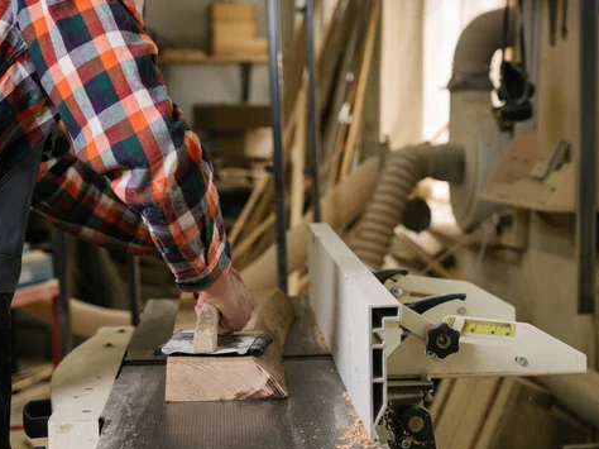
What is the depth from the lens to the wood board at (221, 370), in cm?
105.9
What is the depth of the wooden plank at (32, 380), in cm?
344.5
